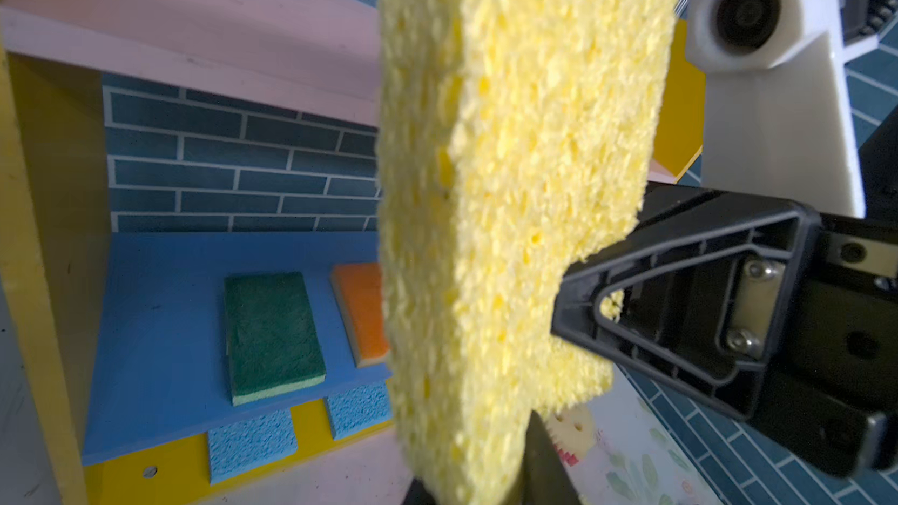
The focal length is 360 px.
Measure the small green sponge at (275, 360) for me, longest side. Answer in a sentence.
End to end, the small green sponge at (275, 360) spans about 11.5cm.
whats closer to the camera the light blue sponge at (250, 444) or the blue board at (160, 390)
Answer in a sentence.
In the depth comparison of the light blue sponge at (250, 444) and the blue board at (160, 390), the closer one is the blue board.
